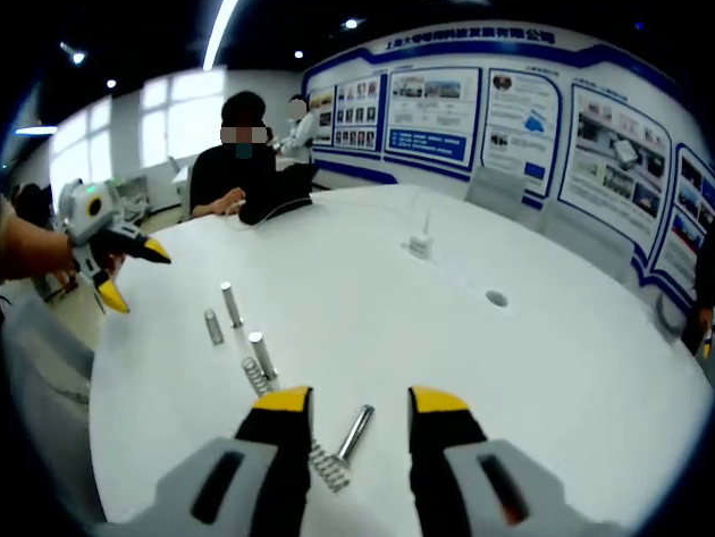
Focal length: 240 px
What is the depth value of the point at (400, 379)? 214 mm
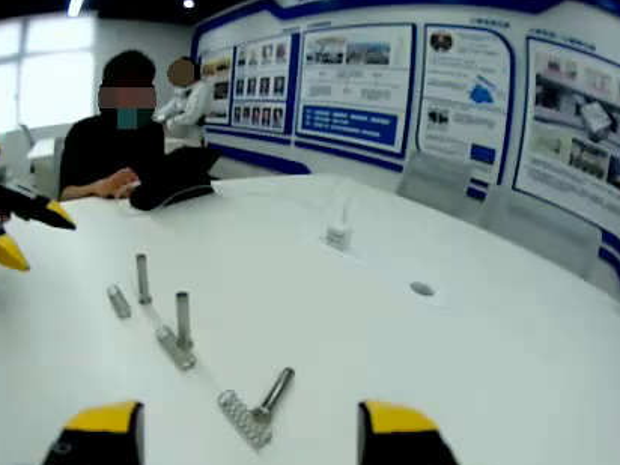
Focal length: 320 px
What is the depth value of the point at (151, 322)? 286 mm
